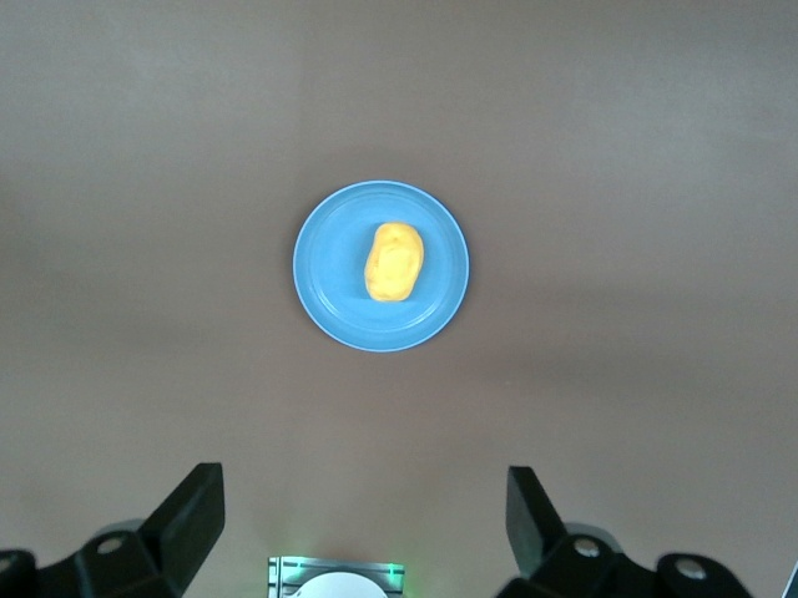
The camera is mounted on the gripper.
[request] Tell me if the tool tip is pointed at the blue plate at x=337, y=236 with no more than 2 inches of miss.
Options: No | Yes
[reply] No
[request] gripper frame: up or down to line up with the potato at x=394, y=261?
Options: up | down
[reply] up
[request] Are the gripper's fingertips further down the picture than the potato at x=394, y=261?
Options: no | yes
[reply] yes
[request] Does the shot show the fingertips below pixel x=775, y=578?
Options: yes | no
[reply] no
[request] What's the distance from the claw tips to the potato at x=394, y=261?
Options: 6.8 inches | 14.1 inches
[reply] 14.1 inches
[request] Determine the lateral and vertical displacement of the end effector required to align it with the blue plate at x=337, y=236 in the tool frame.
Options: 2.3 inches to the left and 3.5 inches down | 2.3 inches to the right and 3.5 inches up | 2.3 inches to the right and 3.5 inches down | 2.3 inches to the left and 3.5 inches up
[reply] 2.3 inches to the left and 3.5 inches up
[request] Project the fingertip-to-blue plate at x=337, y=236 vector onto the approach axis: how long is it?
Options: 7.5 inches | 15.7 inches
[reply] 15.7 inches
